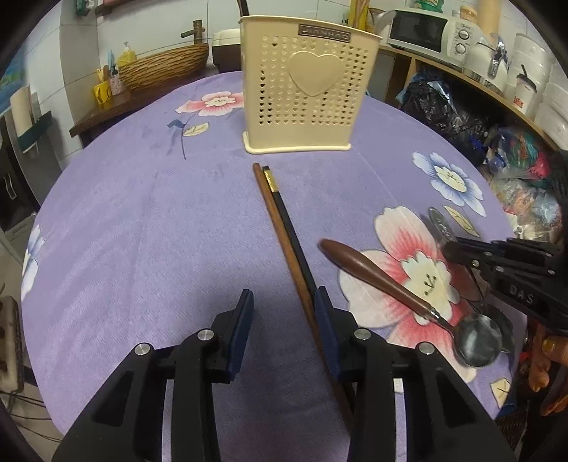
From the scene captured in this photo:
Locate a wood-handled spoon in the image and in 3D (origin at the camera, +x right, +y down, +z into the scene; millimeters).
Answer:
(383, 277), at (67, 27, 136)

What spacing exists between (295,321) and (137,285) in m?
0.112

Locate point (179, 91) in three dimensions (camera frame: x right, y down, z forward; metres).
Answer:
(-0.250, -0.350, 0.387)

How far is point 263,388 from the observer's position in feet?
0.322

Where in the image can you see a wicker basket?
(167, 67)

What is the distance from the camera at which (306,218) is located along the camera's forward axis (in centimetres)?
17.5

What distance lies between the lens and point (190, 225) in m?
0.162

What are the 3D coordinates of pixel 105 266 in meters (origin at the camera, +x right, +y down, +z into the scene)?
(-0.145, 0.022, 0.131)

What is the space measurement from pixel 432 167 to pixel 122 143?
0.485 metres

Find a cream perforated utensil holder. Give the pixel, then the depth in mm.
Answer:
(305, 89), 179 mm

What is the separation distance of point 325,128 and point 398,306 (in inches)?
7.82

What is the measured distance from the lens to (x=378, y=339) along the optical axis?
70 mm

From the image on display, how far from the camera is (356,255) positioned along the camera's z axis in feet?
0.467

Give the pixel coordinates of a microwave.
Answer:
[418, 30]

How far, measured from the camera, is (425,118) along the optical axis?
544 mm

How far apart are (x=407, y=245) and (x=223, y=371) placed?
0.168 meters

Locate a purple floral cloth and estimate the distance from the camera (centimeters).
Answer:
[142,231], 15.5 centimeters

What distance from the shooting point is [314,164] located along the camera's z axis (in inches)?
8.85

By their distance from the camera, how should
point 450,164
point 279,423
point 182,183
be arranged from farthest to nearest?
point 450,164, point 182,183, point 279,423

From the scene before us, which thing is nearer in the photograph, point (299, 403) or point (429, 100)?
point (299, 403)

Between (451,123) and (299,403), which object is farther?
(451,123)

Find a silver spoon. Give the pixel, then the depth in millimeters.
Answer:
(439, 222), 183 millimeters

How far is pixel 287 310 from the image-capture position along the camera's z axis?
0.129 m
